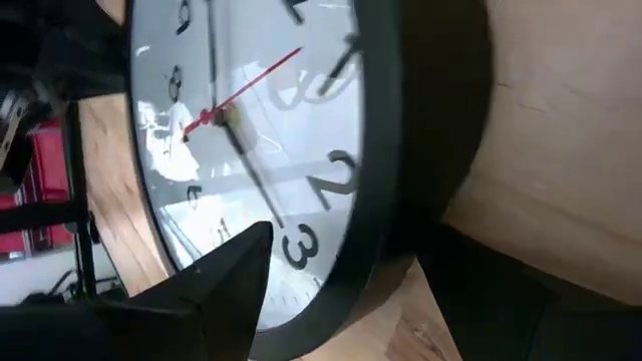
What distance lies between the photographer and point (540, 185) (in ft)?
0.263

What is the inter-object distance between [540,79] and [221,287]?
8.7 centimetres

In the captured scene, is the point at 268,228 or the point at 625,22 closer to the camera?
the point at 625,22

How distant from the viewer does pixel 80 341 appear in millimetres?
35

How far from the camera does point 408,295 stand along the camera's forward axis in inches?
4.41

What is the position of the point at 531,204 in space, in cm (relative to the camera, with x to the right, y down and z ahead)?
(5.4, 0.6, 8.2)

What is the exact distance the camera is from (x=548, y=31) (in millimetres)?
75

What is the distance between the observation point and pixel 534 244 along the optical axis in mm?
83

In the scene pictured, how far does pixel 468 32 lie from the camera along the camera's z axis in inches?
3.10

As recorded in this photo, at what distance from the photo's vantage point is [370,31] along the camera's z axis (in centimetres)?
7.0

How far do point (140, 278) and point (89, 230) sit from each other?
1.012 ft

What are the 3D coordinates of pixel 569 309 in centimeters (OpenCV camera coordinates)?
(4.2, 2.2, 5.5)

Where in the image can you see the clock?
(292, 131)

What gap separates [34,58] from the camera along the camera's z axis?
7.04 inches

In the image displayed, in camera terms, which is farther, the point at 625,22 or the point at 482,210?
the point at 482,210

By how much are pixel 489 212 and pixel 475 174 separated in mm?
11

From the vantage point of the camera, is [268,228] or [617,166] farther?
[268,228]

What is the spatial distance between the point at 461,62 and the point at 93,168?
62.7 centimetres
